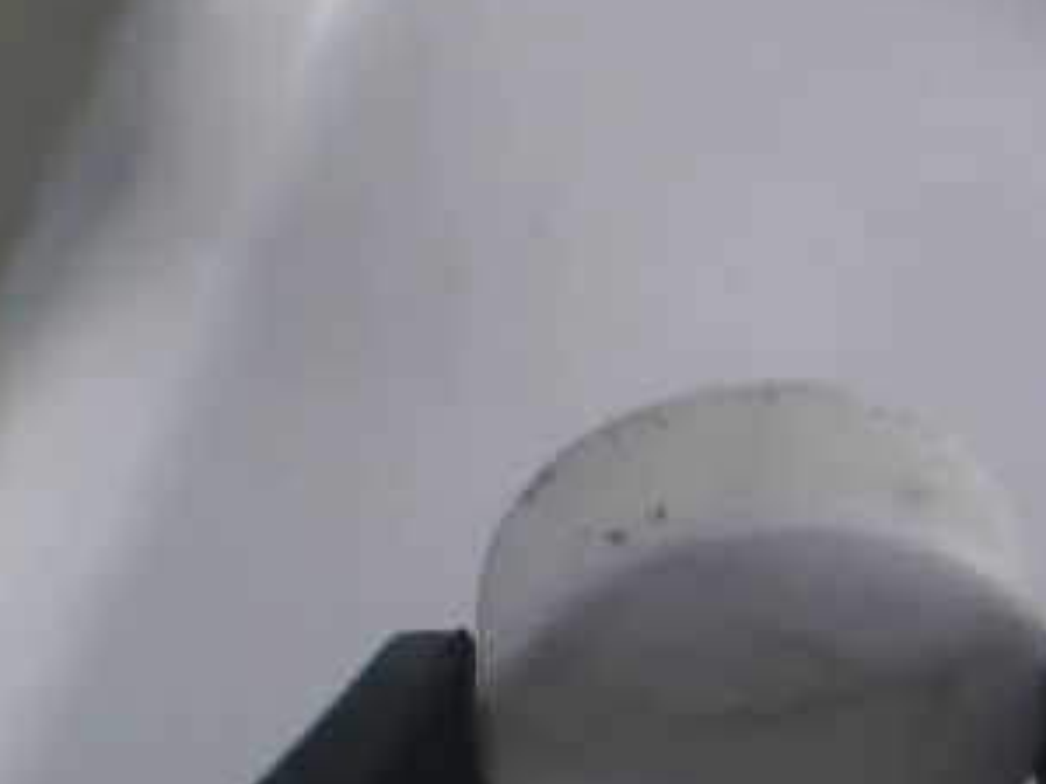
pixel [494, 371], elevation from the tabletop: 0.0 cm
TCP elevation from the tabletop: 5.6 cm
